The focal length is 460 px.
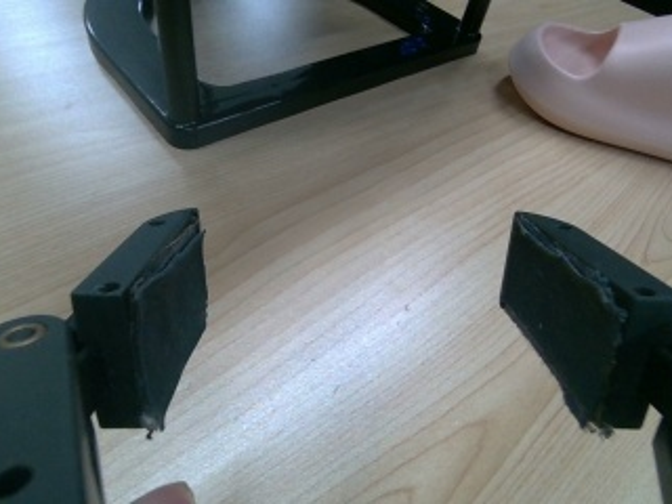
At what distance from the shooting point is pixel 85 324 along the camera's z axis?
0.071 m

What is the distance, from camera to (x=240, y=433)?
0.156 metres

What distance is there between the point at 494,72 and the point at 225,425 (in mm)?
324

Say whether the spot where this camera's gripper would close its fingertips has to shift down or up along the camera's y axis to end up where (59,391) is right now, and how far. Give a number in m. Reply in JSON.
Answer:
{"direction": "down", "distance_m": 0.023}

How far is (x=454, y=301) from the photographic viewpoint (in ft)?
0.675

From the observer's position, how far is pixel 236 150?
0.251 m

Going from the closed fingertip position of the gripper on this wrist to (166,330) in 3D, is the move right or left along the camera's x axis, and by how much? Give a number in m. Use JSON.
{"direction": "left", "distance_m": 0.034}

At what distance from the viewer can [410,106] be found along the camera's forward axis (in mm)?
305

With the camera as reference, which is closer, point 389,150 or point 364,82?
point 389,150

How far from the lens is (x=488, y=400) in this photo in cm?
17.7

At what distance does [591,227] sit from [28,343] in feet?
0.868

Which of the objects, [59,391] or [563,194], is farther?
[563,194]

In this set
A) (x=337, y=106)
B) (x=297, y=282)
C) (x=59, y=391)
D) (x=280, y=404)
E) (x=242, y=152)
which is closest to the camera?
(x=59, y=391)

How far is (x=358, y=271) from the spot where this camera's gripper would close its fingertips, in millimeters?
102

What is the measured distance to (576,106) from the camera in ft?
0.952

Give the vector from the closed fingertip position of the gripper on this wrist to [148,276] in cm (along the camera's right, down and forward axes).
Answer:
(-3.5, 0.9, -3.0)

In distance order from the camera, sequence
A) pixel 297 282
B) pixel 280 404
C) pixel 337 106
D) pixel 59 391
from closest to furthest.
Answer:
pixel 59 391 < pixel 280 404 < pixel 297 282 < pixel 337 106

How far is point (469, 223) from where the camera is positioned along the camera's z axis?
240 millimetres

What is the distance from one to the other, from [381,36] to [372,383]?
11.52 inches

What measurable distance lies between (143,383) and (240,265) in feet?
0.418

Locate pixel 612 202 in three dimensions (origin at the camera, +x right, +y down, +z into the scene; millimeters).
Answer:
(162, -29, 270)

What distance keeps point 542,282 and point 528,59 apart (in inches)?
10.17

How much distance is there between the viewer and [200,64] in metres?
0.299

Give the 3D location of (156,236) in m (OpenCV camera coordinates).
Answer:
(-0.036, -0.003, 0.091)

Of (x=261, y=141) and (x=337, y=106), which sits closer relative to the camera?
(x=261, y=141)

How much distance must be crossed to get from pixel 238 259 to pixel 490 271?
119 millimetres

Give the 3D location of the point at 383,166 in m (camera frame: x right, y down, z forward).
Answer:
(0.027, -0.048, 0.260)
